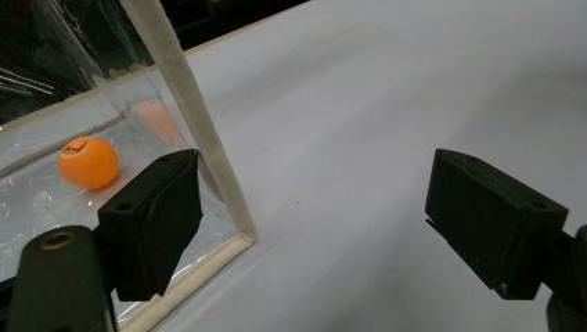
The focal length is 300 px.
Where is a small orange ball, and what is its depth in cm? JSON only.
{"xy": [89, 157], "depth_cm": 21.8}
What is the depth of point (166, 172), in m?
0.086
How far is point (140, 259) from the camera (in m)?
0.069
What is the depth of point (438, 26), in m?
0.405
